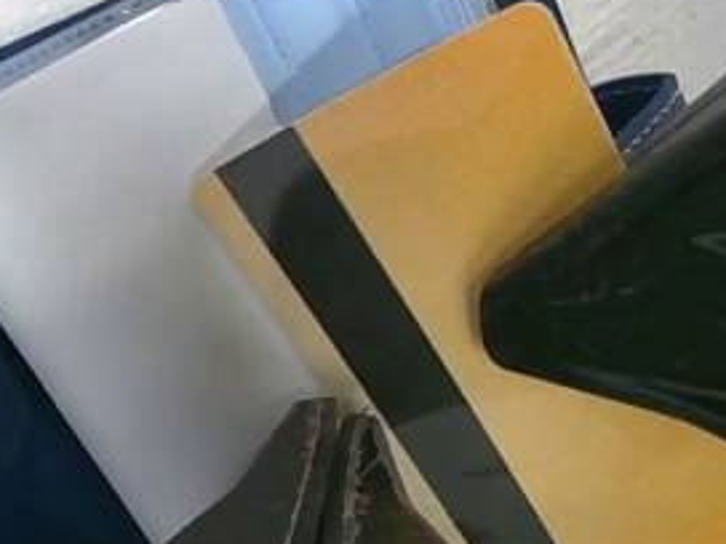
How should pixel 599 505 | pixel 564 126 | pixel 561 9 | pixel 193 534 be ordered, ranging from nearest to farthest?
pixel 193 534
pixel 564 126
pixel 599 505
pixel 561 9

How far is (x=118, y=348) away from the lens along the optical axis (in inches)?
5.43

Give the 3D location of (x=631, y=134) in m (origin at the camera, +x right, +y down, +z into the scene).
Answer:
(0.040, -0.020, 0.156)

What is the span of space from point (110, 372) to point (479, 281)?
0.163ft

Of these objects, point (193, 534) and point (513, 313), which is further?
point (513, 313)

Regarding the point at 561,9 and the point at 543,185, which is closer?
the point at 543,185

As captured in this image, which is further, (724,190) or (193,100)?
(193,100)

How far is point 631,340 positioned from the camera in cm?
12.3

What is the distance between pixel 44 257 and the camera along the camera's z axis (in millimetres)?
132

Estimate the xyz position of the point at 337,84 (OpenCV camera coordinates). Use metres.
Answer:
(-0.003, -0.026, 0.147)

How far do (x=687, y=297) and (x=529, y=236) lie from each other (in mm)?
22

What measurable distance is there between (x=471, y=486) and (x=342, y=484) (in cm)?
3.9

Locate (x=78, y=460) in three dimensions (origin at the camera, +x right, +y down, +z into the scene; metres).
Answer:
(-0.039, 0.026, 0.144)

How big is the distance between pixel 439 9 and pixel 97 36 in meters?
0.048

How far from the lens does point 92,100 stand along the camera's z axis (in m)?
0.132

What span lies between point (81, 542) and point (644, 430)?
7.9cm

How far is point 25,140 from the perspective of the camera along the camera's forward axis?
0.129 m

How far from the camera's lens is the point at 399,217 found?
13.4 centimetres

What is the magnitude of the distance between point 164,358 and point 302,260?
2.3 cm

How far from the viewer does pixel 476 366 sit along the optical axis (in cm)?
14.1

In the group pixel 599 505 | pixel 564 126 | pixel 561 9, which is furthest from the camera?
pixel 561 9

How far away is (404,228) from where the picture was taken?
5.29 inches

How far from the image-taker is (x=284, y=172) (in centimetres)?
13.5
